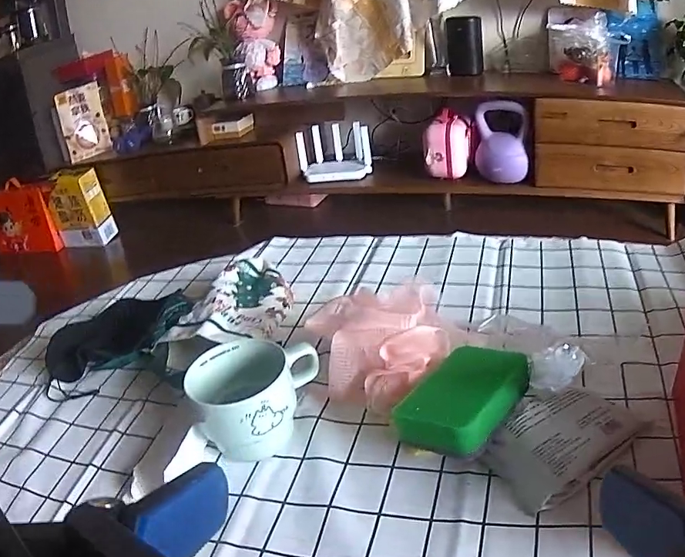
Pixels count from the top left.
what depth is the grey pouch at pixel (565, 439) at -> Roughly 39.3 cm
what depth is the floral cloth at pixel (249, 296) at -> Roughly 65.2 cm
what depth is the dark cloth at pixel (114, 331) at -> Roughly 62.5 cm
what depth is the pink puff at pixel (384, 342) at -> Roughly 46.6 cm
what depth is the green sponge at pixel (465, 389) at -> Roughly 42.5 cm
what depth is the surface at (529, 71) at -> Roughly 189.0 cm
